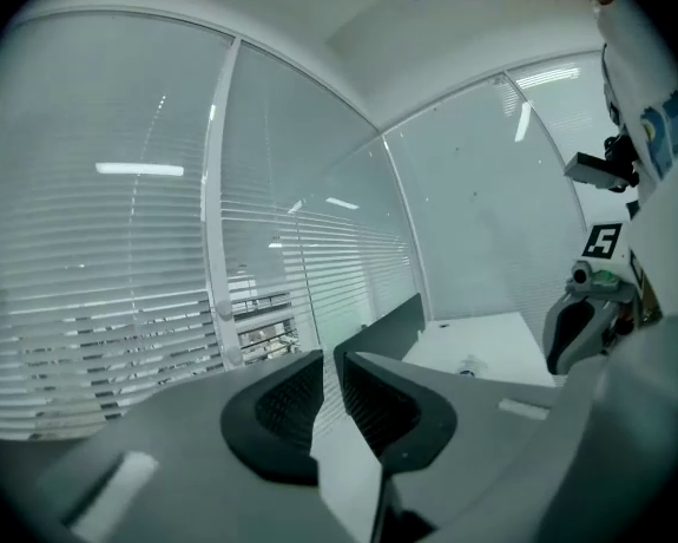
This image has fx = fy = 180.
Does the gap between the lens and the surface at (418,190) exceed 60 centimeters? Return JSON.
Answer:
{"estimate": true}
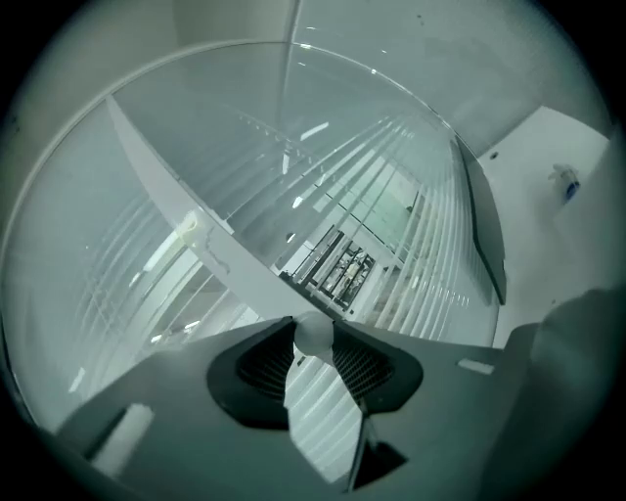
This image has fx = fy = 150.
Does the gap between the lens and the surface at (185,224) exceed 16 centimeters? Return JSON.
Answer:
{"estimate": false}
